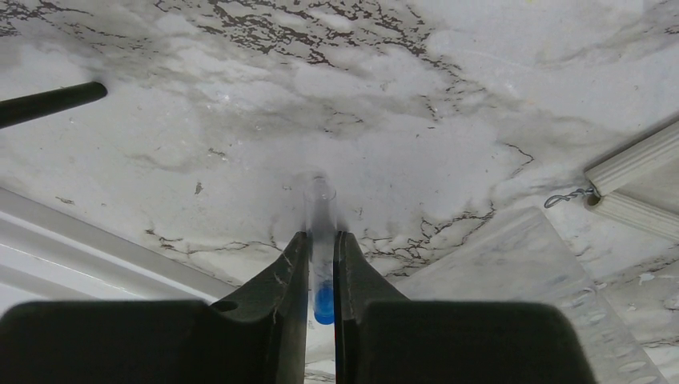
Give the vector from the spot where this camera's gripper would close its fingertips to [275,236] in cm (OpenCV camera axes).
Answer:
(-2.2, -0.1, 0.3)

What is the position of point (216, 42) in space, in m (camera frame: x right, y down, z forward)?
(-0.037, -0.046, 0.102)

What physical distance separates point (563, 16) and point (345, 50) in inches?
2.50

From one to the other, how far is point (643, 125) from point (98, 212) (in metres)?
0.211

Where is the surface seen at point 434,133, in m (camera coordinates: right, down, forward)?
(0.032, -0.022, 0.122)

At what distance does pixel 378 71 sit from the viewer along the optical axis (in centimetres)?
10.8

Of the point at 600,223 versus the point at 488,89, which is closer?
the point at 488,89

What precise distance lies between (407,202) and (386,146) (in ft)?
0.092

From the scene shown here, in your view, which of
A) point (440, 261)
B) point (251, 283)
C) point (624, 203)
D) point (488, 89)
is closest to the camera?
point (251, 283)

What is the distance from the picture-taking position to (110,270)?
0.485ft

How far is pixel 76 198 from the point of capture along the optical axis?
13.8 centimetres

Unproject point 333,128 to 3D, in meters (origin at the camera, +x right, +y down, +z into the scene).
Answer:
(-0.003, -0.023, 0.120)

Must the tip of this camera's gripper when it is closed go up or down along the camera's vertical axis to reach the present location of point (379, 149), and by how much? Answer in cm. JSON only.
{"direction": "up", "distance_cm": 3.6}

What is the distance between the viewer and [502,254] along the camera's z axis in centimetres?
16.0

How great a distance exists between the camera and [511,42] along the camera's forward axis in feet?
0.338

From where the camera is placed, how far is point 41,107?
9.0 centimetres

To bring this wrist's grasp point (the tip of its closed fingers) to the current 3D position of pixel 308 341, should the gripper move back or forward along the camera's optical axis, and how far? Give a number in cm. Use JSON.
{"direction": "forward", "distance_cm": 5.7}

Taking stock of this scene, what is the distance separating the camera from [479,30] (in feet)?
0.332

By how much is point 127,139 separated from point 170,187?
0.076 ft

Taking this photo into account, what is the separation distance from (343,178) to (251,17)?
0.062 meters

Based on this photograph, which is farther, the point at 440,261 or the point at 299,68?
the point at 440,261

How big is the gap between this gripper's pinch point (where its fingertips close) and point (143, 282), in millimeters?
84

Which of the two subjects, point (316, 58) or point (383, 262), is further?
point (383, 262)

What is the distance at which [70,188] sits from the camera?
13.5 cm

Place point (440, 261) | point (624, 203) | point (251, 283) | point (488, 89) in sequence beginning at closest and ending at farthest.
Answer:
point (251, 283) < point (488, 89) < point (624, 203) < point (440, 261)

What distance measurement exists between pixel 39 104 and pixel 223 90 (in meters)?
0.047

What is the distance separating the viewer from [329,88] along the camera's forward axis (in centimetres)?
11.1
